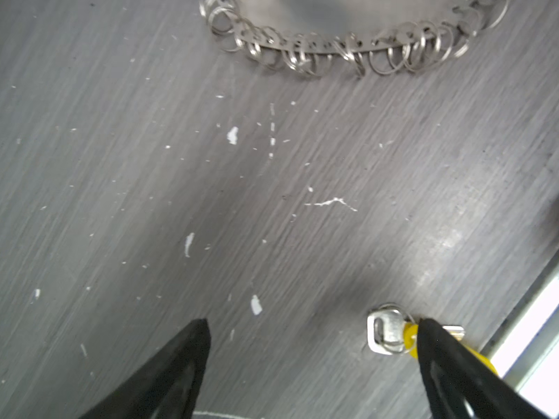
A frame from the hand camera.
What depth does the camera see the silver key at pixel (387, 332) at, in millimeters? 132 mm
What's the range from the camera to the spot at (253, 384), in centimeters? 15.8 cm
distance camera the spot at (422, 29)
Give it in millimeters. 125 mm
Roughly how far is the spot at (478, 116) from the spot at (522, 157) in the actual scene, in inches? 1.2 in
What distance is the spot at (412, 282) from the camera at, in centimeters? 12.8 cm
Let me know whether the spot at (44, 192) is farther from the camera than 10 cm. Yes
